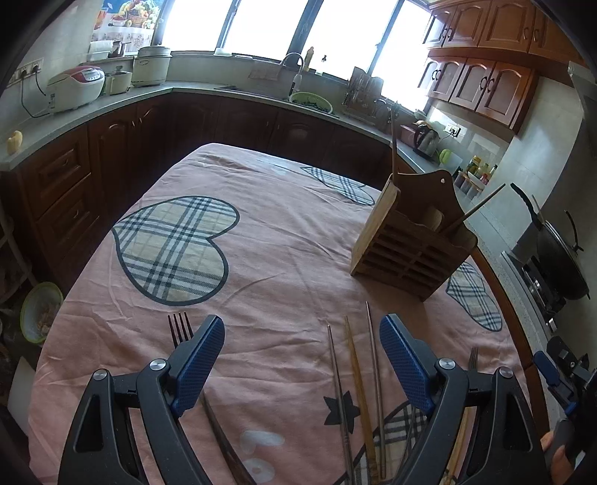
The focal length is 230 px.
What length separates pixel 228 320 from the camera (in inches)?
9.61

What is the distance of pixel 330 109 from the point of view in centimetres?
150.6

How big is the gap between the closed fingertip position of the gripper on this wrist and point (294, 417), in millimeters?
140

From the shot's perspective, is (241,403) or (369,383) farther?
(369,383)

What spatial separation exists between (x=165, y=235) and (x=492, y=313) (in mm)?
709

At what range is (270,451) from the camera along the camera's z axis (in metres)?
0.157

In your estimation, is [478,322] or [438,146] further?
[438,146]

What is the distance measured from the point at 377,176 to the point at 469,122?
3.256ft

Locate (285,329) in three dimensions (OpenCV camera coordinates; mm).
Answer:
(-19, 87, 261)

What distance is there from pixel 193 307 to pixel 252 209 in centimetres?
22.4

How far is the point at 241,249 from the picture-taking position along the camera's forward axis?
1.071 feet

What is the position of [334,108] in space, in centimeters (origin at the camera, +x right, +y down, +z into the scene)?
(27.8, -126.5, 168.4)

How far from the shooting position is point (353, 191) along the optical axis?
1.989 ft

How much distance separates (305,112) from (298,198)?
3.697 ft

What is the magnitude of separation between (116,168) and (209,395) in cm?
133.9

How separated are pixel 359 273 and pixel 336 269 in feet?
0.140

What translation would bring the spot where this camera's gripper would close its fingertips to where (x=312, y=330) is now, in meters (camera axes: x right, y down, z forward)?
(0.013, 0.057, 0.141)

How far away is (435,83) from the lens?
4.182ft

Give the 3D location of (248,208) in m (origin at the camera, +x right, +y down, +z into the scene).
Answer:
(-0.098, -0.085, 0.408)

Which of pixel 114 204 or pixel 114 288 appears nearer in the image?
pixel 114 288

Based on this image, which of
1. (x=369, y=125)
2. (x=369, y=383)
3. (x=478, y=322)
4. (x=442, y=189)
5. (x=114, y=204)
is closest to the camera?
(x=369, y=383)

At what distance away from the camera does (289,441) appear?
0.169 meters

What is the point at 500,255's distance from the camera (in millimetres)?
593

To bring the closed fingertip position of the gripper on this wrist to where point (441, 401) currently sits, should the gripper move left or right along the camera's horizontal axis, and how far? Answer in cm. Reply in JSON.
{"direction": "right", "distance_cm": 4.8}

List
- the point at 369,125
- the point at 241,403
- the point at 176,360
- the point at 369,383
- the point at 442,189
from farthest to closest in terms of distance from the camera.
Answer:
the point at 369,125 → the point at 442,189 → the point at 369,383 → the point at 241,403 → the point at 176,360

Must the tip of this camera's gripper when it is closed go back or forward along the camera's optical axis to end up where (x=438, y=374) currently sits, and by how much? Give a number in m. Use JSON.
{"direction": "back", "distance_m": 0.060}

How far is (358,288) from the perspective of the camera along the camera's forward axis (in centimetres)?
34.8
